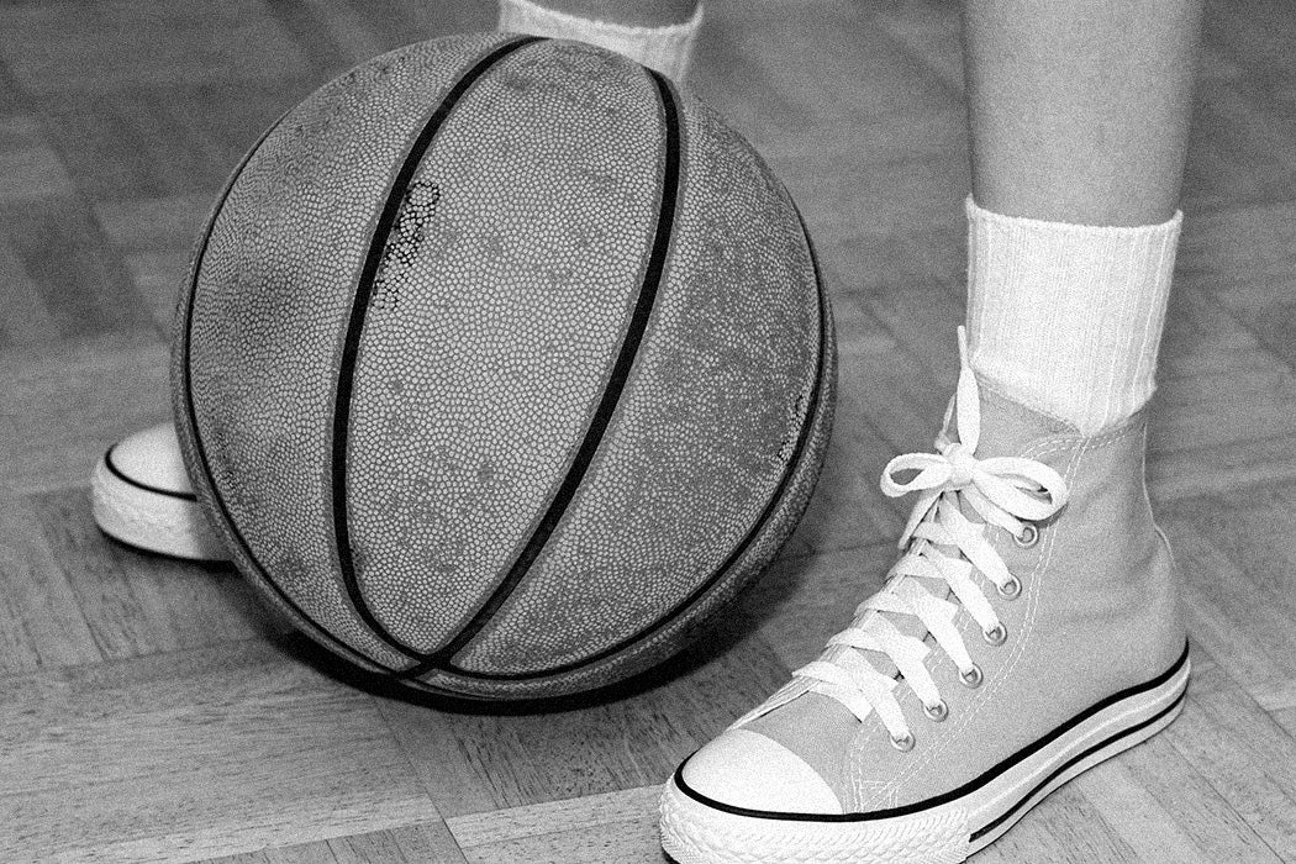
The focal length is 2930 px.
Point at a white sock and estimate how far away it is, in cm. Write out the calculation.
Position in the image: (1068, 312)
Opposite edges: (967, 209), (1150, 393)
Size in pixels = sqrt((1150 - 967)^2 + (393 - 209)^2) = 260 px
Real size: about 9.5 cm
Depth = focal length * real size / size in pixels = 2930 * 9.5 / 260 = 107.1 cm
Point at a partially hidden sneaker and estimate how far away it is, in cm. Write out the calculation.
Position in the image: (152, 498)
Opposite edges: (111, 446), (200, 559)
Size in pixels = sqrt((200 - 111)^2 + (559 - 446)^2) = 144 px
Real size: about 6.1 cm
Depth = focal length * real size / size in pixels = 2930 * 6.1 / 144 = 124.1 cm
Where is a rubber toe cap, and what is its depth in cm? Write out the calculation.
Position in the image: (758, 776)
Opposite edges: (691, 758), (839, 802)
Size in pixels = sqrt((839 - 691)^2 + (802 - 758)^2) = 154 px
Real size: about 5.6 cm
Depth = focal length * real size / size in pixels = 2930 * 5.6 / 154 = 106.5 cm
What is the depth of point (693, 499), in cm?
105.5
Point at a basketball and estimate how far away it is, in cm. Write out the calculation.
Position in the image: (504, 365)
Opposite edges: (468, 40), (541, 697)
Size in pixels = sqrt((541 - 468)^2 + (697 - 40)^2) = 661 px
Real size: about 23.7 cm
Depth = focal length * real size / size in pixels = 2930 * 23.7 / 661 = 105.1 cm
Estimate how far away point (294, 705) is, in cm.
115.4
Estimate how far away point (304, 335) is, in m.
1.040
